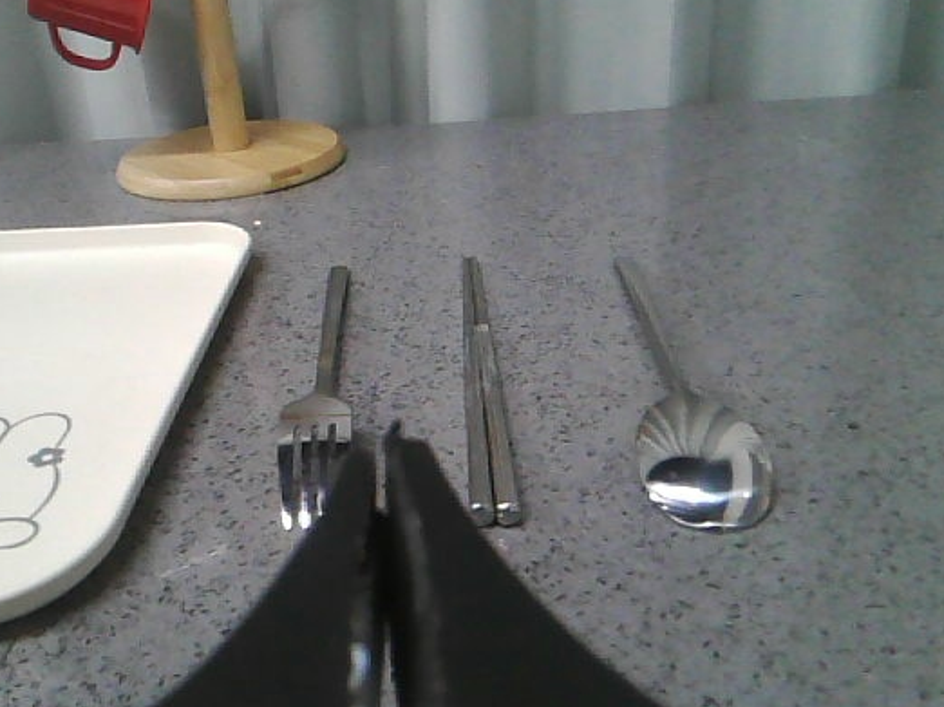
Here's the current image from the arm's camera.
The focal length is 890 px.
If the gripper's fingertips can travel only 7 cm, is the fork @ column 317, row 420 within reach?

No.

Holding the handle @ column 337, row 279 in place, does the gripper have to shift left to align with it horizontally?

Yes.

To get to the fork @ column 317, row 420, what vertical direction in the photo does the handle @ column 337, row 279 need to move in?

Down.

